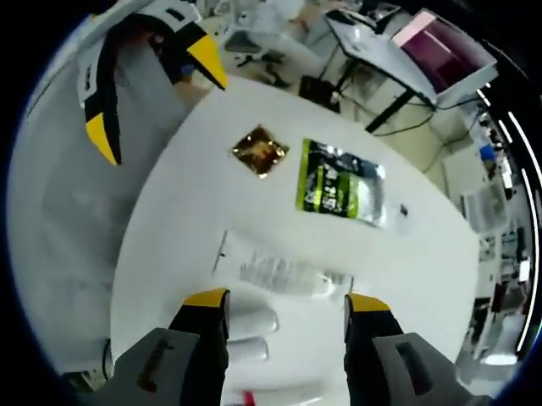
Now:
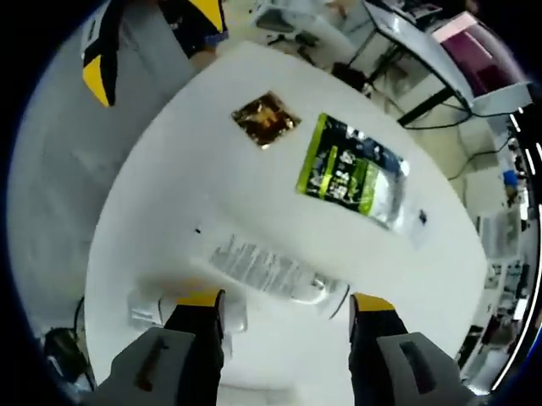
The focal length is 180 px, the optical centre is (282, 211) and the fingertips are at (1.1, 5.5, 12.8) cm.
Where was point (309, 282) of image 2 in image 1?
[321, 281]
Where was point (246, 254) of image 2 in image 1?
[268, 266]
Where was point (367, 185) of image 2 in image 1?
[351, 194]
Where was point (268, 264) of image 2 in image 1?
[287, 271]
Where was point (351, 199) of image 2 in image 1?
[340, 208]
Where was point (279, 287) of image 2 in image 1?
[299, 289]
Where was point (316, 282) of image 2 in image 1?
[326, 279]
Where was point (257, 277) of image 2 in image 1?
[280, 283]
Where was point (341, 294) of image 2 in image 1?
[348, 286]
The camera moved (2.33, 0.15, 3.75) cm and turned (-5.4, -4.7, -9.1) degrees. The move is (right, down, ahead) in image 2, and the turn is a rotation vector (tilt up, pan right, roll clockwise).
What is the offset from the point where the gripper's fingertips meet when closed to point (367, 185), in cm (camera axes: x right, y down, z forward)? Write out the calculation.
In image 1: (351, 194)
Lens distortion: small
Without the rotation = (351, 194) rotated by (5.4, 4.7, 9.1) degrees = (373, 189)
Parallax in x = 373 − 367 = 6 px, too small to triangulate
Depth by eye ≈ 20.2 cm
Right of the camera ≈ 10.4 cm
Down from the camera ≈ -3.2 cm
From the fingertips = (right, down, depth) − fingertips = (10.4, -3.2, 20.2) − (1.1, 5.5, 12.8) = (9.3, -8.7, 7.4) cm
Between the fingers? no
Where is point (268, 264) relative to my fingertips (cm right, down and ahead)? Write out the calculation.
In image 1: (287, 271)
Lens distortion: small
Without the rotation = (287, 271) rotated by (5.4, 4.7, 9.1) degrees = (293, 254)
Parallax in x = 293 − 268 = 25 px
Pixels from centre = 293 − 282 = 11 px
Depth = (focal length × move right − pixels from centre × move ahead) ÷ parallax = (180 × 2.33 − 11 × 3.75) ÷ 25 = (419.4 − 41.25) ÷ 25 = 378.15 ÷ 25 = 15.1 cm
Right of the camera ≈ -1.1 cm
Down from the camera ≈ 4.6 cm
From the fingertips = (right, down, depth) − fingertips = (-1.1, 4.6, 15.1) − (1.1, 5.5, 12.8) = (-2.2, -0.9, 2.3) cm
Between the fingers? no
